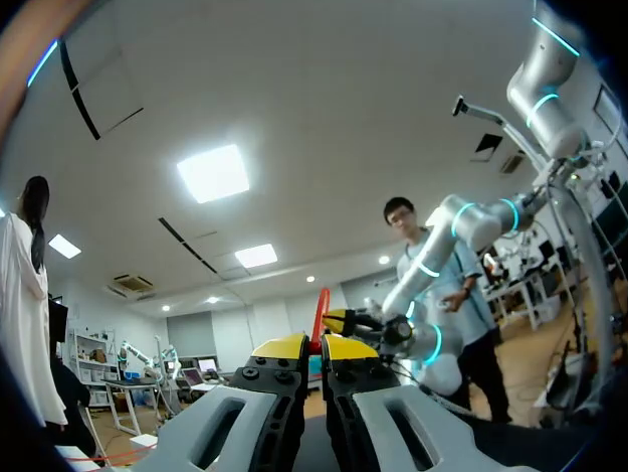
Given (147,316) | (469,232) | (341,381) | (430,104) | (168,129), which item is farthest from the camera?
(147,316)

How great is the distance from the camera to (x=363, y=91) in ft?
4.83

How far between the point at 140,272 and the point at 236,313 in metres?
2.59

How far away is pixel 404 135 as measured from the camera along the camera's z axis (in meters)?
1.99

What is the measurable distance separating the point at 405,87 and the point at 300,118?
1.01 meters

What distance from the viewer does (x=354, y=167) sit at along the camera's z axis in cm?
228.4

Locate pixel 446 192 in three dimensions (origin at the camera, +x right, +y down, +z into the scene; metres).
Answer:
(2.361, -0.797, 3.227)

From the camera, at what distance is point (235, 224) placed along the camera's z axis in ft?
8.44

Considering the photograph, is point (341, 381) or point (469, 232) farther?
point (469, 232)

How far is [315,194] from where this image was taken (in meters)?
2.52

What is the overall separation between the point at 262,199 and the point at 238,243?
91.4cm

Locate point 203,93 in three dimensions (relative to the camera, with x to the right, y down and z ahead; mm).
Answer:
(-805, -1045, 1135)

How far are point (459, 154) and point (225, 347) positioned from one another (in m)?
6.08

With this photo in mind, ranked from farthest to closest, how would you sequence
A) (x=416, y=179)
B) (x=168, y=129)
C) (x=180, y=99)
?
(x=416, y=179) > (x=168, y=129) > (x=180, y=99)

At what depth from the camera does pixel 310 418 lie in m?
0.57

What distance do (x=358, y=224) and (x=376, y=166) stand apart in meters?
1.23

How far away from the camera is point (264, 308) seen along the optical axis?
4.71 m

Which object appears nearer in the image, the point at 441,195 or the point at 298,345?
the point at 298,345

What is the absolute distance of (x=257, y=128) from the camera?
157.4 cm

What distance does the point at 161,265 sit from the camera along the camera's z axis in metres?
2.76

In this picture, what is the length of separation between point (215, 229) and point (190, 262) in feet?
3.07

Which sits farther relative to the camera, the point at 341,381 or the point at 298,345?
the point at 298,345

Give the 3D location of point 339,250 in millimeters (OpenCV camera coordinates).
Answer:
(473, 265, 3994)
